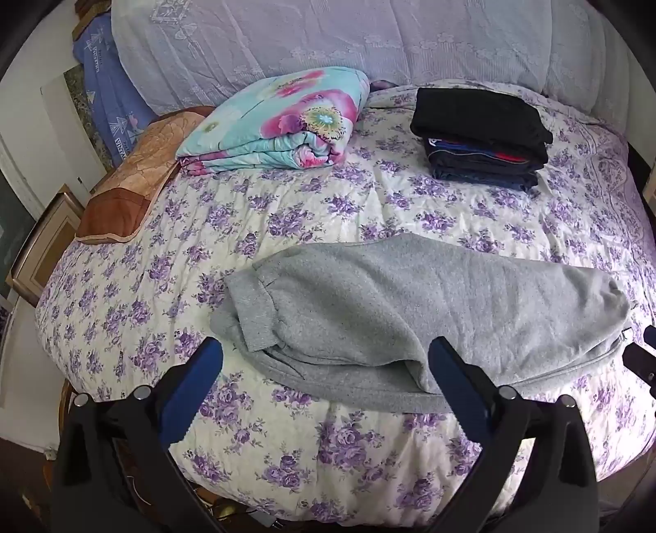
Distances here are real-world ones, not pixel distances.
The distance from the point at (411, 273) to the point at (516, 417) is 27.0 cm.
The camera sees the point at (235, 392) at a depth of 26.0 cm.
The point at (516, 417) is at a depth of 5.1 cm.
